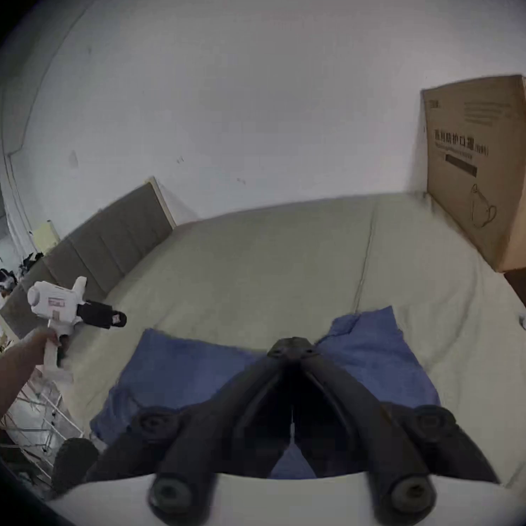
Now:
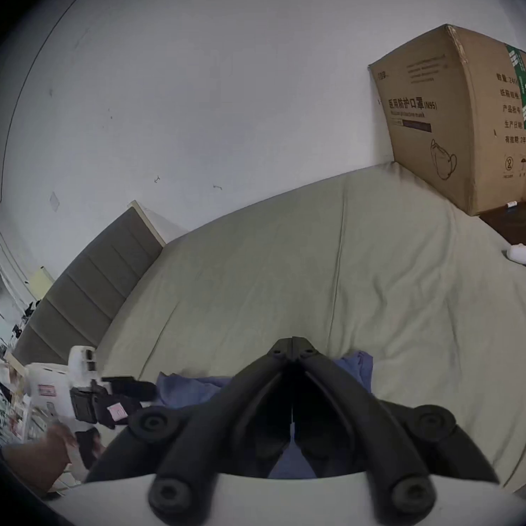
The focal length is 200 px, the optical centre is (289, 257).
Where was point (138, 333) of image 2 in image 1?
[131, 318]
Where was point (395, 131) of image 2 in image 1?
[435, 163]
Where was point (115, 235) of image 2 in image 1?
[126, 207]
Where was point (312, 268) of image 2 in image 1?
[330, 295]
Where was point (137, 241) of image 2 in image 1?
[147, 218]
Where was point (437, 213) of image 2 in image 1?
[464, 262]
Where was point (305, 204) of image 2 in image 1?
[330, 219]
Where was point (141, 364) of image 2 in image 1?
[129, 352]
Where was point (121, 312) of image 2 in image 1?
[118, 289]
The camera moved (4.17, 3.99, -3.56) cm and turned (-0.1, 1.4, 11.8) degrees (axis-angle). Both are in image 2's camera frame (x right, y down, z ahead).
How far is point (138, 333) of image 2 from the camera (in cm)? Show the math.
Match in image 1: (131, 318)
Lens distortion: too large to triangulate
Depth ≈ 54.5 cm
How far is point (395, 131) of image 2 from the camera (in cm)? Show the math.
Match in image 1: (435, 163)
Lens distortion: too large to triangulate
Depth ≈ 70.2 cm
